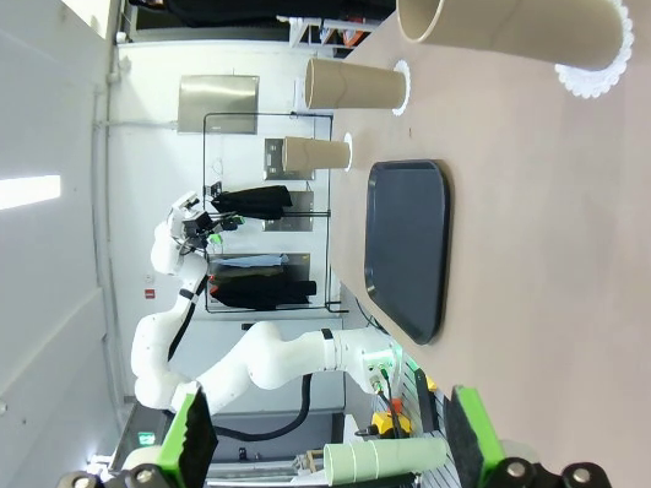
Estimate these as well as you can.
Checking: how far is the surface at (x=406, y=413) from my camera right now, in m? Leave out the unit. 1.062
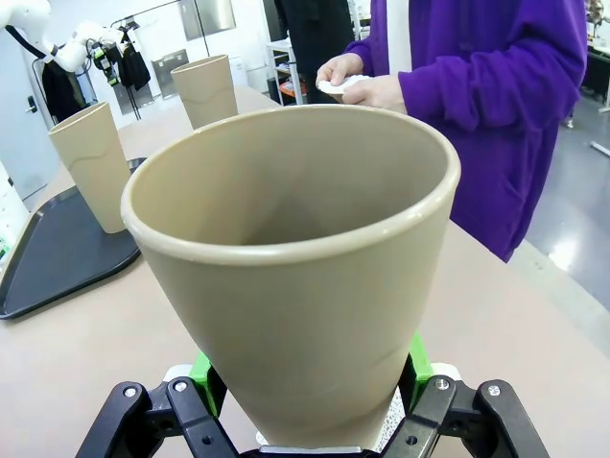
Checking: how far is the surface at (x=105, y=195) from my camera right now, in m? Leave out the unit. 0.375
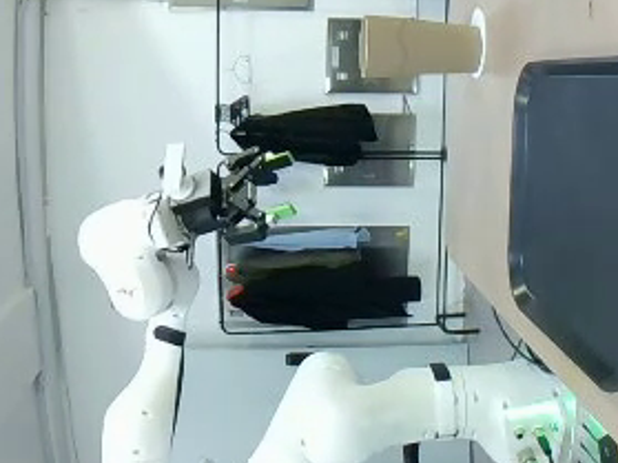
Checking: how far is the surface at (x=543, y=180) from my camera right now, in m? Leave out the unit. 0.784
